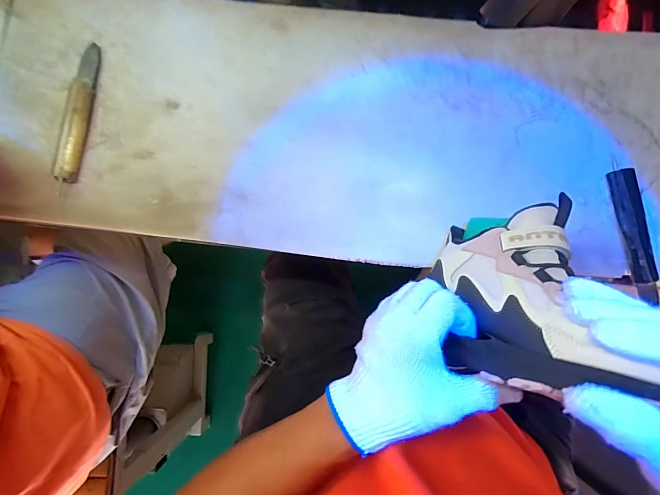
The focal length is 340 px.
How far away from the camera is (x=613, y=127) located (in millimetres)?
407

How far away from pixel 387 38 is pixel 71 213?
0.430m

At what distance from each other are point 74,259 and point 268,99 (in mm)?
443

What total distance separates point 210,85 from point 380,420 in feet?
1.331

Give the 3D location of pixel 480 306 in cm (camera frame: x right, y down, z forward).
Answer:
(12.8, 5.1, 29.1)

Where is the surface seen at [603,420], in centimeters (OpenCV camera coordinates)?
(14.8, 9.3, 18.4)

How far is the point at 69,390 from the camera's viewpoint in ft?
1.637

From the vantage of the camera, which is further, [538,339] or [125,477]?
[125,477]

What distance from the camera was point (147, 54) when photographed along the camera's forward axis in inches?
16.33

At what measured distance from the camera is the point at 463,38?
16.11 inches

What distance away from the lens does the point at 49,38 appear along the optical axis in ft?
1.359

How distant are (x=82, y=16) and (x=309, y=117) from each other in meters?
0.311

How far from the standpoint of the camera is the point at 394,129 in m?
0.408

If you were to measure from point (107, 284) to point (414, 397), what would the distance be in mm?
550

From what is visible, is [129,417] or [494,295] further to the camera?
[129,417]

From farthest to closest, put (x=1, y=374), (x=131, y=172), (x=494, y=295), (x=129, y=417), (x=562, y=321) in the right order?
(x=129, y=417) > (x=1, y=374) > (x=131, y=172) > (x=494, y=295) > (x=562, y=321)

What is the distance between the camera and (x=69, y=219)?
41.0cm

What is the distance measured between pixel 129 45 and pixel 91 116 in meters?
0.099

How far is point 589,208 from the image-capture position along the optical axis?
1.321 ft

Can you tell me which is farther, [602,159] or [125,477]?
[125,477]

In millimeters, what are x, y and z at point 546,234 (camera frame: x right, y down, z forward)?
(185, -11, 292)

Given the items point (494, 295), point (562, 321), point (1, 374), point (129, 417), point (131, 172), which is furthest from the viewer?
point (129, 417)

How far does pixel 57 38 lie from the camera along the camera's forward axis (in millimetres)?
416
